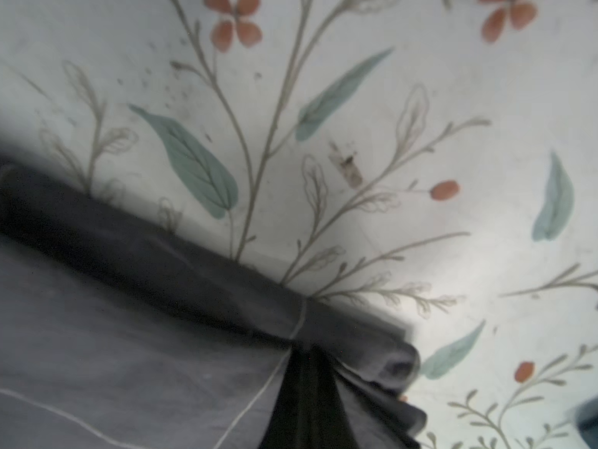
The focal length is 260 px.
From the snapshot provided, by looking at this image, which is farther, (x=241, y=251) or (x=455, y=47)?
(x=241, y=251)

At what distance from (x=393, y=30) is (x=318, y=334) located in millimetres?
89

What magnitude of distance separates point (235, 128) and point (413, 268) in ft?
0.225

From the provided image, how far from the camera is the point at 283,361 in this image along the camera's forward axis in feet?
0.327

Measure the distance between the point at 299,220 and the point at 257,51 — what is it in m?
0.043

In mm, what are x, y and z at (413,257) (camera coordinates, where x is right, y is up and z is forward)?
(38, -10, 83)

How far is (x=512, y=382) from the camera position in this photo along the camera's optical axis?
0.338ft

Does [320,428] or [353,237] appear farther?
[353,237]

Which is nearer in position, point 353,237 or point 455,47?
point 455,47

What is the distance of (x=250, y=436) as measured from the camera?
0.389 feet

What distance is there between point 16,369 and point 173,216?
8.2 centimetres

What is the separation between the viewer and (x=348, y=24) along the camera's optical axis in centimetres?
6.0

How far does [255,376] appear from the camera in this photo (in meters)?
0.104

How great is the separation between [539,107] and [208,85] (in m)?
0.086

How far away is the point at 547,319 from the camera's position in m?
0.090

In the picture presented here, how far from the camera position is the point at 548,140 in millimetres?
67

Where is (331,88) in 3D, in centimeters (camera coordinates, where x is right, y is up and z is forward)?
(0.8, 3.2, 6.6)

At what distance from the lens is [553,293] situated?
86 millimetres

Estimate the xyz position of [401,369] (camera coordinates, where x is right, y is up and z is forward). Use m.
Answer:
(0.040, -0.052, 0.099)

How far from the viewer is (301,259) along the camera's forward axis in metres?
0.085
